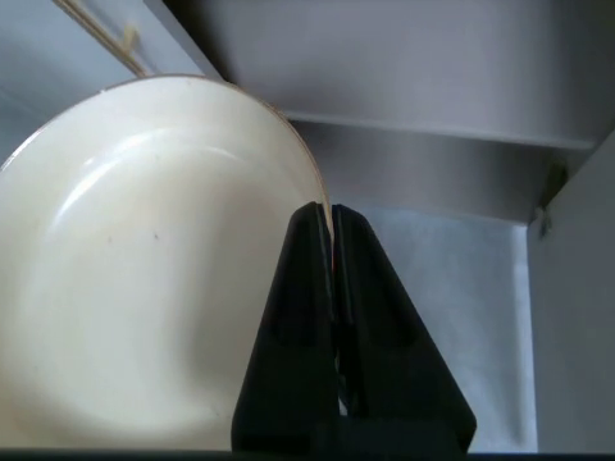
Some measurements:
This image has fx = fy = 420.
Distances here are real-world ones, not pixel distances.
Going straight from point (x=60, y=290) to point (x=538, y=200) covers 27.4 inches.
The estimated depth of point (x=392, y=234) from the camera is 34.0 inches.
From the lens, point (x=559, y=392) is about 19.4 inches away.
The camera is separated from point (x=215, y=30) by 22.9 inches.
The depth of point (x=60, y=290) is 6.4 inches.
